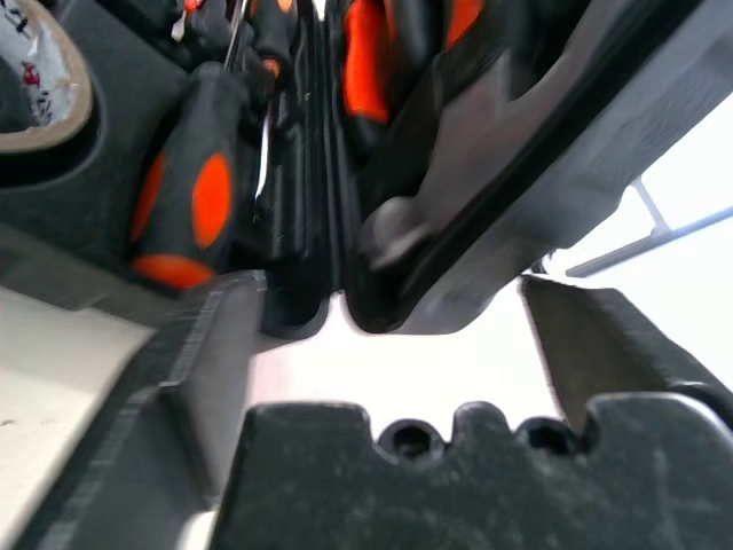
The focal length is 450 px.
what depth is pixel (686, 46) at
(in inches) 3.3 in
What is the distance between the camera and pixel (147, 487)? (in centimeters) 6.0 cm
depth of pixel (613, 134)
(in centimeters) 9.4 cm
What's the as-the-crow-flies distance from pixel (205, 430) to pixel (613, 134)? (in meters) 0.097 m
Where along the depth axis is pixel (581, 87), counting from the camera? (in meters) 0.093 m
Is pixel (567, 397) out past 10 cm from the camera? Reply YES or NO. NO
